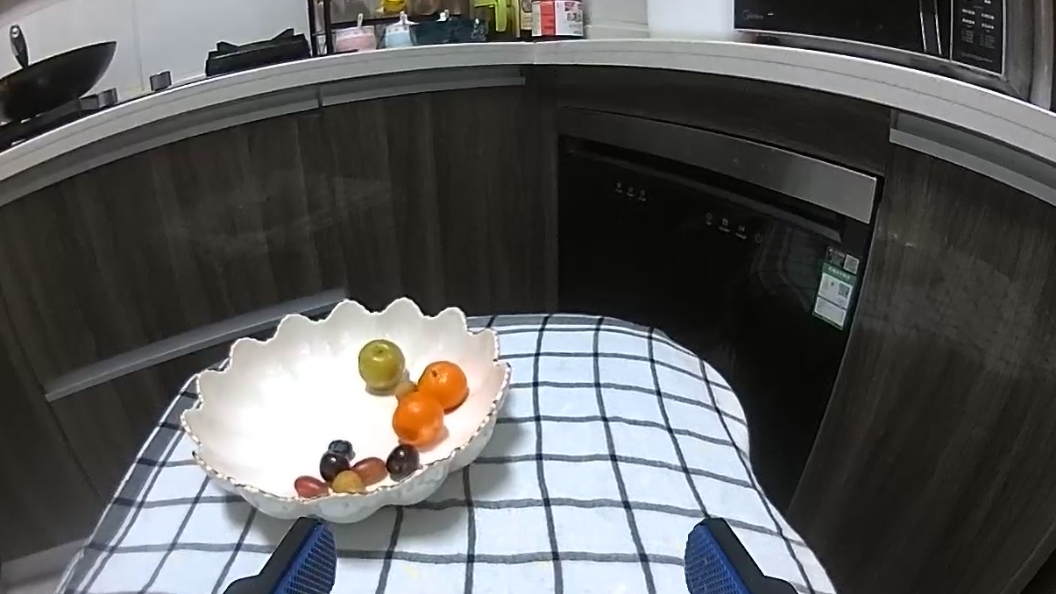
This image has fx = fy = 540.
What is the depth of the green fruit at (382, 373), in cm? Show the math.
Physical span ≈ 5.3 cm
Edges: (382, 339), (382, 394)
Span in pixels = 394 − 339 = 55 px
Distance from the camera = focal length × physical span ÷ span in pixels = 540 × 5.3 ÷ 55 = 52.0 cm
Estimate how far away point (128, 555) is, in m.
0.342
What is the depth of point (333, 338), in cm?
54.5
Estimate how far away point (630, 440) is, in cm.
45.5
